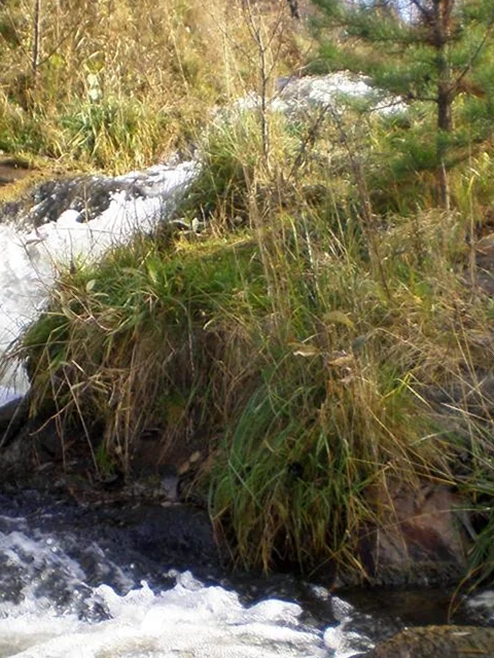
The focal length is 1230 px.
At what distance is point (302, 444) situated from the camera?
14.1 ft

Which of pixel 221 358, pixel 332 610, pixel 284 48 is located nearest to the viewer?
pixel 332 610

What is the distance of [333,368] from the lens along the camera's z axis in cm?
437

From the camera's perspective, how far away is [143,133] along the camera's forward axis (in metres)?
9.56

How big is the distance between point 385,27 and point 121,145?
386 cm

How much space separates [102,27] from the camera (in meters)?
10.4

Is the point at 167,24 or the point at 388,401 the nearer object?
the point at 388,401

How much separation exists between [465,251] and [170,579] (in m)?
2.11

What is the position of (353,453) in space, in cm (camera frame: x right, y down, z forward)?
(37, 44, 428)

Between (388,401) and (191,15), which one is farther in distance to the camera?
(191,15)

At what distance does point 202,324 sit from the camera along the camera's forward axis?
5.04 metres

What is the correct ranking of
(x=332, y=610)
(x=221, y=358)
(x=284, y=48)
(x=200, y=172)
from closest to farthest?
(x=332, y=610)
(x=221, y=358)
(x=200, y=172)
(x=284, y=48)

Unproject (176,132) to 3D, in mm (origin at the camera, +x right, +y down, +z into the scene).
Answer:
(-546, -1520, 9504)

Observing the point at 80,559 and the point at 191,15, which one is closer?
the point at 80,559

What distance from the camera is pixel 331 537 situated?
427 centimetres

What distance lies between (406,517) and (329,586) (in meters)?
0.36

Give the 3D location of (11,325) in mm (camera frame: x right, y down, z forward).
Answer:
(-1381, -22, 7150)

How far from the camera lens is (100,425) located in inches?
200

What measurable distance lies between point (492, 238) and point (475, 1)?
1.12 meters

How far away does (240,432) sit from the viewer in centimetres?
443

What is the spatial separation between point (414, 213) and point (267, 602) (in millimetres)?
2566

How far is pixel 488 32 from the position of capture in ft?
19.4

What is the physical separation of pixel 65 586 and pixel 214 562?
1.80ft
